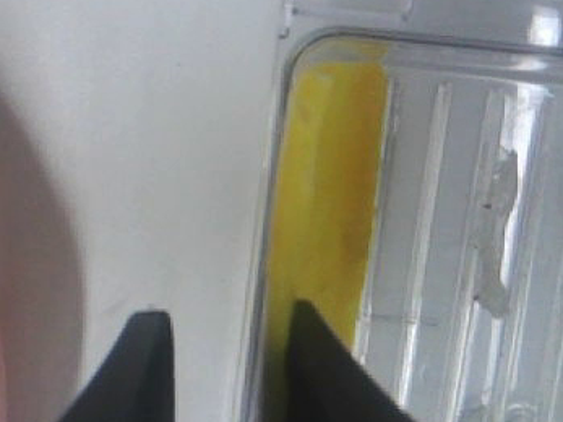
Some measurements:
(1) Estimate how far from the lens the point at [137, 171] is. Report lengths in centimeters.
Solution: 17.9 cm.
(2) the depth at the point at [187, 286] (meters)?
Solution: 0.186 m.
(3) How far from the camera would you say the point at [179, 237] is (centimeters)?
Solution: 18.3 cm.
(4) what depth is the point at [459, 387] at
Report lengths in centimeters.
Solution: 19.2 cm.
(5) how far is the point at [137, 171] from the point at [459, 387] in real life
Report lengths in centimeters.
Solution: 8.8 cm.
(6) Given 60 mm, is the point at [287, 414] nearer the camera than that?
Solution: No.
